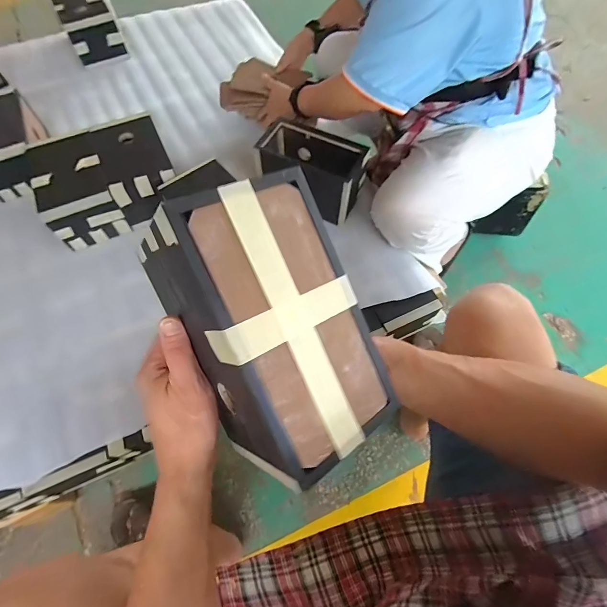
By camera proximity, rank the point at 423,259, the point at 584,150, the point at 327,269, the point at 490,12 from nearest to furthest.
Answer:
the point at 327,269
the point at 490,12
the point at 423,259
the point at 584,150

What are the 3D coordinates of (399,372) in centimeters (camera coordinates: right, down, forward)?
(9.6, 6.9, 34.6)

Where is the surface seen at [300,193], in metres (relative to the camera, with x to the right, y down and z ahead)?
(-0.002, -0.084, 0.267)

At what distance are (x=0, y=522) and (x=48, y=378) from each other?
279 millimetres

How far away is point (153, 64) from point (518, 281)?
1.379m

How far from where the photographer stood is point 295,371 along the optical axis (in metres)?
0.249

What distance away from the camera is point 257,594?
0.399 m

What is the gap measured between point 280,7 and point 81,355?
2404mm

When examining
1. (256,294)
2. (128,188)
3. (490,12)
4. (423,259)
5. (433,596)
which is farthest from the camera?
(423,259)

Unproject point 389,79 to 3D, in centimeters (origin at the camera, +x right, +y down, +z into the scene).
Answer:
(15.7, -41.0, 63.7)

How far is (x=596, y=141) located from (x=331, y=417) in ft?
5.693

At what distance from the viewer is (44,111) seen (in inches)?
40.39

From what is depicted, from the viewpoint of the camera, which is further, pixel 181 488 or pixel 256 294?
pixel 181 488

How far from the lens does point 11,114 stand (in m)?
0.834

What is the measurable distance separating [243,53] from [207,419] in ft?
4.200

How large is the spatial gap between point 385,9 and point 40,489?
0.983 meters

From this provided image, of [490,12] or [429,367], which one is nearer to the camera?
[429,367]

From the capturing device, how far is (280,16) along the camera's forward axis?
83.48 inches

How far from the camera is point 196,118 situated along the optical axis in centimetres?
99.1

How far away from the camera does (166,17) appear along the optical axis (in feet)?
4.118

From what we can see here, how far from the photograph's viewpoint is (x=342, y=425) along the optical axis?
10.30 inches

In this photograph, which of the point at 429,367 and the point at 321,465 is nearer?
the point at 321,465

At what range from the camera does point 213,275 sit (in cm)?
22.5
